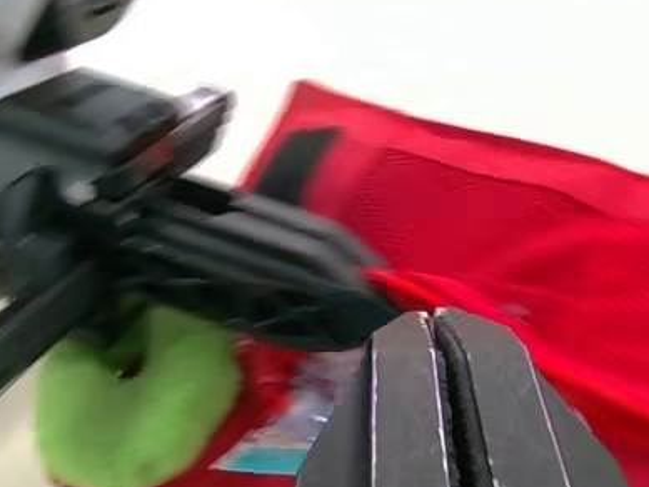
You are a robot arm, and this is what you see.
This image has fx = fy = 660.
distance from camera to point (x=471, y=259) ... 21.6 cm
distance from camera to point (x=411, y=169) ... 24.2 cm
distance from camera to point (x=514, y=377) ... 7.1 cm
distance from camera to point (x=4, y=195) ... 15.5 cm
